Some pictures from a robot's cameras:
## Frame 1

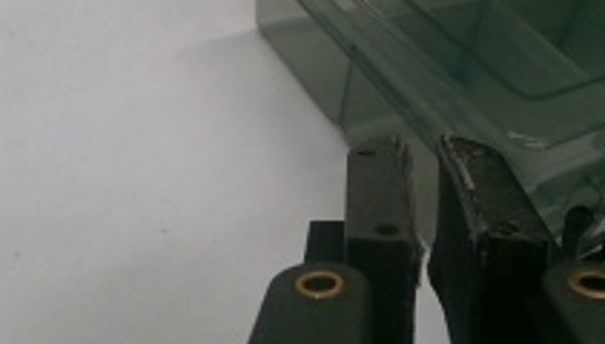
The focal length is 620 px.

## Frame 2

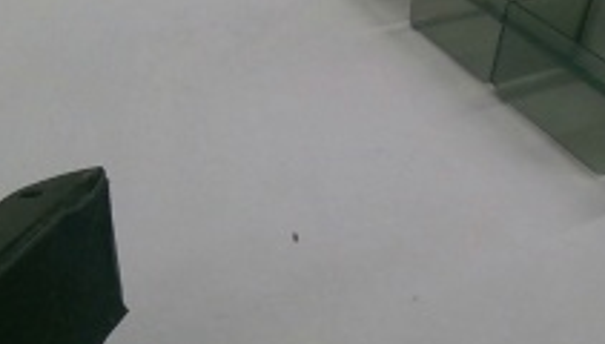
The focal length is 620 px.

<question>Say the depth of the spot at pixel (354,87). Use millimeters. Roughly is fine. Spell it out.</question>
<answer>two hundred fifty-seven millimetres</answer>
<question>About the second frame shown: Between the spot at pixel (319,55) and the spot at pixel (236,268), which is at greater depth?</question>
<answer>the spot at pixel (319,55)</answer>
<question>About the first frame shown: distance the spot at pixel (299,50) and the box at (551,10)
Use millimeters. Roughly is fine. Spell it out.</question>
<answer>eighty-seven millimetres</answer>
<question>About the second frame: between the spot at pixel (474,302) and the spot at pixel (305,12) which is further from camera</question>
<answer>the spot at pixel (305,12)</answer>
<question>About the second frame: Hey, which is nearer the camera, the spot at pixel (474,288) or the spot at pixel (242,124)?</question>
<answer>the spot at pixel (474,288)</answer>
